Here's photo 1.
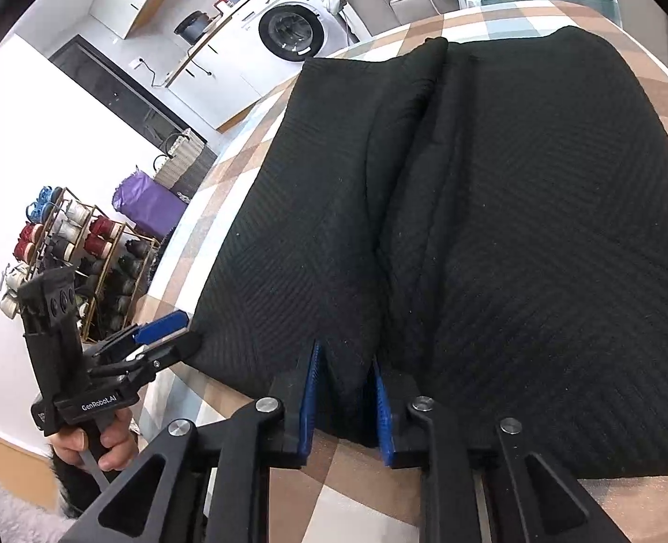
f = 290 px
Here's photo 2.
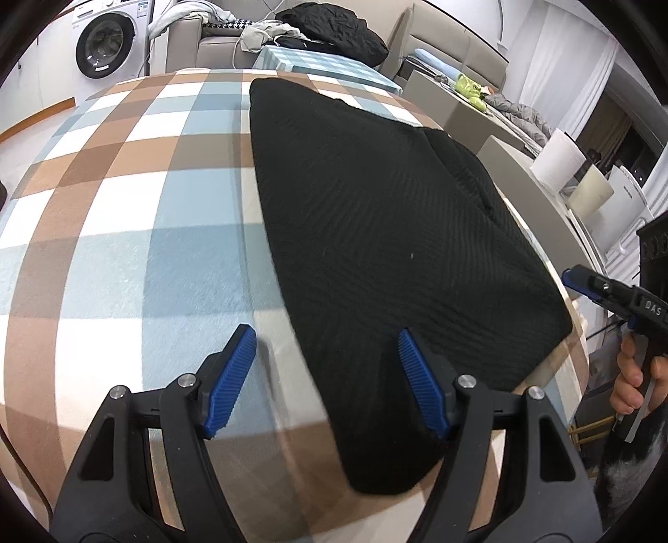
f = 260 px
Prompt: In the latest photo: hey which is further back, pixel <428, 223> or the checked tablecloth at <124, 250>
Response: pixel <428, 223>

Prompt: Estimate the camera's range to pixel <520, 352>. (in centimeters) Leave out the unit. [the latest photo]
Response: 14.3

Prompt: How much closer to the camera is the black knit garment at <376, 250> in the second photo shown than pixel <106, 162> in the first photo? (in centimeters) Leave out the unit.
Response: 143.7

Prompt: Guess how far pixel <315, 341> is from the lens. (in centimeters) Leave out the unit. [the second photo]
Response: 13.1

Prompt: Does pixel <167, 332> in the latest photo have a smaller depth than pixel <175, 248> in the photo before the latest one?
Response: Yep.

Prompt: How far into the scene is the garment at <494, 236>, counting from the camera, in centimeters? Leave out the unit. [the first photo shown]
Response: 11.2

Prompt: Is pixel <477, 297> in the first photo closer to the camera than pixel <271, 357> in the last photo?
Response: Yep.

